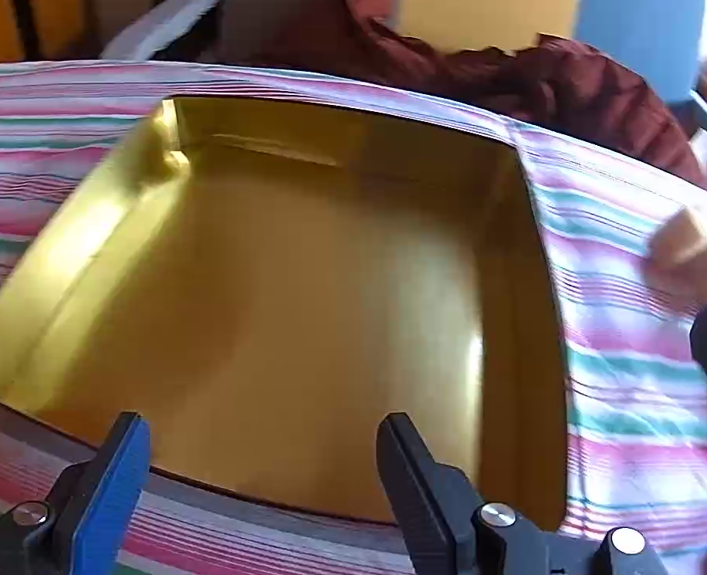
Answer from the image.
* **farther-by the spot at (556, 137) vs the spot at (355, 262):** 18 cm
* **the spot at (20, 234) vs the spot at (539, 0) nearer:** The spot at (20, 234)
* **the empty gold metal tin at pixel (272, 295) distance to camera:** 28 cm
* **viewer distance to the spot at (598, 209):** 40 cm
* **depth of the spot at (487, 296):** 30 cm
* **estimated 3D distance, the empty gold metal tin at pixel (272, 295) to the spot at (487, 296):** 14 cm
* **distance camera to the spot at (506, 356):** 27 cm
